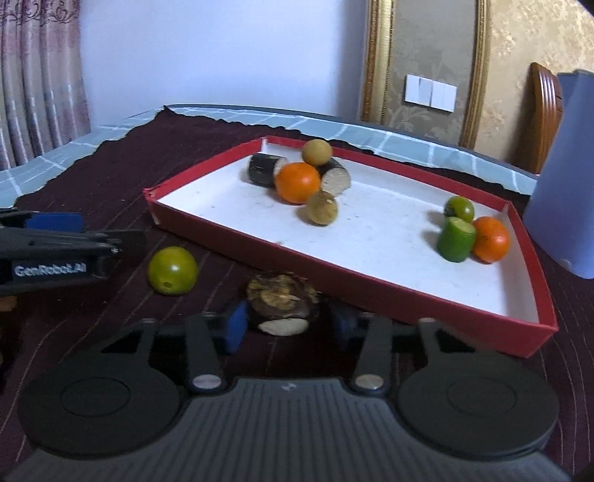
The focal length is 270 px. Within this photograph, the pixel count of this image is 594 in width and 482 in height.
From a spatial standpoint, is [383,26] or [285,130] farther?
[383,26]

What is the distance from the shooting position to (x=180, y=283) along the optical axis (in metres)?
0.164

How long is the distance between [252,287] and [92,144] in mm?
604

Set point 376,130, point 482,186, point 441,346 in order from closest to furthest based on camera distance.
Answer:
point 441,346 < point 482,186 < point 376,130

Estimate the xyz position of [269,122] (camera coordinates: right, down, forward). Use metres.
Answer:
(-0.039, -0.239, 0.557)

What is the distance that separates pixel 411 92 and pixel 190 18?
83.8 centimetres

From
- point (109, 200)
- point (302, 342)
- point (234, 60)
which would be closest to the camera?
point (302, 342)

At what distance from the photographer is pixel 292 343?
147 millimetres

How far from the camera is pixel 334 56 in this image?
780 mm

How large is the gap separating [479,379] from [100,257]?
15.4 centimetres

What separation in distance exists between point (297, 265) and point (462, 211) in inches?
6.83

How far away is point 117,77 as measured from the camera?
2.998 ft

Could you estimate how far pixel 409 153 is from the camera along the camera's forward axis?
43.8cm

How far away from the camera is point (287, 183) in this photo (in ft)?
0.848

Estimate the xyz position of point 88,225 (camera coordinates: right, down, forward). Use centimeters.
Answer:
(-20.9, -0.9, 23.6)

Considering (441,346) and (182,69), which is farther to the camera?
(182,69)

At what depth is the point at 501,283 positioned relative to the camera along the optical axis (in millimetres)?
182

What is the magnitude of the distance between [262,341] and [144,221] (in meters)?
0.175

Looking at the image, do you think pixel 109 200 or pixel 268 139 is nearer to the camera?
pixel 109 200

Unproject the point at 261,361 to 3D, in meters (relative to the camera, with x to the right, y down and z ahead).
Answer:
(-0.014, 0.069, 0.139)

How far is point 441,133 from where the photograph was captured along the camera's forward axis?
77.1 centimetres

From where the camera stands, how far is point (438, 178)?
272 millimetres

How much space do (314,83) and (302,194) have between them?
2.524 feet
